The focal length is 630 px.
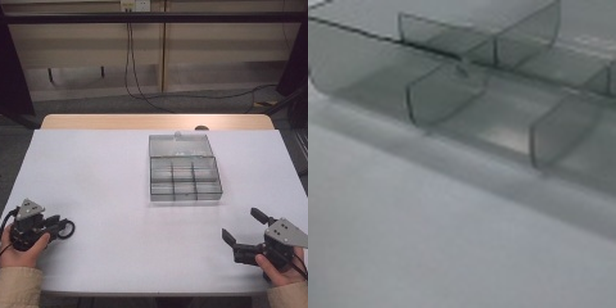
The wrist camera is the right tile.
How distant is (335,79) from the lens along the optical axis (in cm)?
27.9

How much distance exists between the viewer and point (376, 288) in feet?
0.643

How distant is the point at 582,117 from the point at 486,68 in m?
0.038

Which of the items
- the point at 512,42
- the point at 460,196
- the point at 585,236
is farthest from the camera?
the point at 512,42

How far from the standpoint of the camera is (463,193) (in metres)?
0.233

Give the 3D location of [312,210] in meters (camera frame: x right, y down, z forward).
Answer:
(-0.052, 0.020, 0.232)

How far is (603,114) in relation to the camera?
0.637 ft

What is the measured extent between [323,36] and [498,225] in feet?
0.367

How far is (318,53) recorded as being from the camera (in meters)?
0.276

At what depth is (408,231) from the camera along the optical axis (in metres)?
0.218

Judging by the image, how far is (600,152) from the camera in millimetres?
206

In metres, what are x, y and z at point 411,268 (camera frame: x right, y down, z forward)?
(-0.015, 0.036, 0.202)

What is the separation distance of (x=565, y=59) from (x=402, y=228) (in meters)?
0.141

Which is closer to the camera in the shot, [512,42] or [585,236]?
[585,236]

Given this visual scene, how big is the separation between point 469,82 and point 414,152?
0.046 m

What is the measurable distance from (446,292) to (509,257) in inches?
0.96

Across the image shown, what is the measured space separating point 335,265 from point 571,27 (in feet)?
0.623

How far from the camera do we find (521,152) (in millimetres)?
232

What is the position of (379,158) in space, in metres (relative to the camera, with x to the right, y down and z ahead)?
(-0.032, 0.002, 0.258)

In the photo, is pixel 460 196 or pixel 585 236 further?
pixel 460 196

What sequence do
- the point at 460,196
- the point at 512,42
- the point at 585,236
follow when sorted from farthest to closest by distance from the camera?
1. the point at 512,42
2. the point at 460,196
3. the point at 585,236

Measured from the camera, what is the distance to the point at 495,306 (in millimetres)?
185
